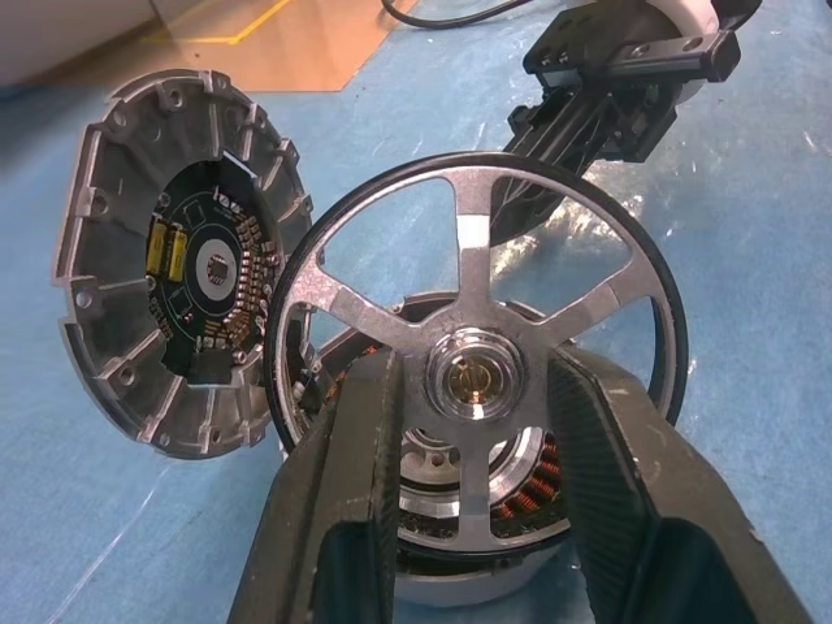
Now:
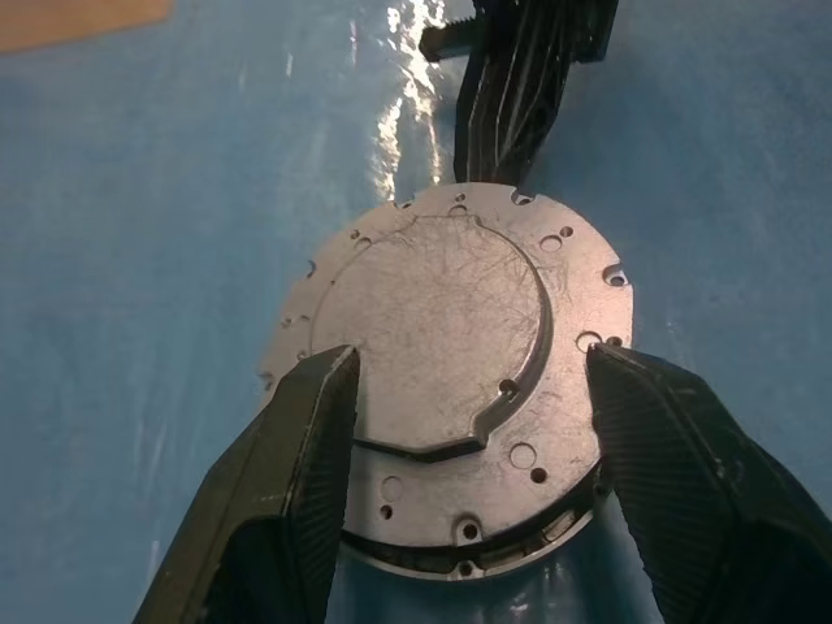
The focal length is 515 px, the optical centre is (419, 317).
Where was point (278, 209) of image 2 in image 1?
[354, 259]
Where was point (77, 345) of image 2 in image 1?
hidden
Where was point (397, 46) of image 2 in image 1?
hidden
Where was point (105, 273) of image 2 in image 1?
hidden
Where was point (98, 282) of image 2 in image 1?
hidden
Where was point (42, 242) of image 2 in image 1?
hidden
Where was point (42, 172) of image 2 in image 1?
hidden
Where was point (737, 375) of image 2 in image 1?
hidden
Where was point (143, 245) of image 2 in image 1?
hidden
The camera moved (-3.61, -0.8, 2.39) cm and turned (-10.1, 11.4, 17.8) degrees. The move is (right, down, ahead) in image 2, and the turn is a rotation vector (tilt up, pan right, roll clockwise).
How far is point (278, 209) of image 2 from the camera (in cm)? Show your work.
Match in image 1: (354, 259)
Lens distortion: small
Without the rotation = (354, 259) rotated by (10.1, -11.4, -17.8) degrees = (212, 202)
Parallax in x = 212 - 278 = -66 px
Pixels from centre = 212 - 419 = -207 px
Depth = (focal length * move right - pixels from centre * move ahead) / parallax = (515 * (-3.61) - (-207) * 2.39) / (-66) = (-1859.15 - (-494.73)) / (-66) = -1364.42 / (-66) = 20.7 cm
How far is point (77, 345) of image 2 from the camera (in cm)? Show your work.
Match in image 1: hidden, so can't triangulate
Estimated depth: about 19.0 cm
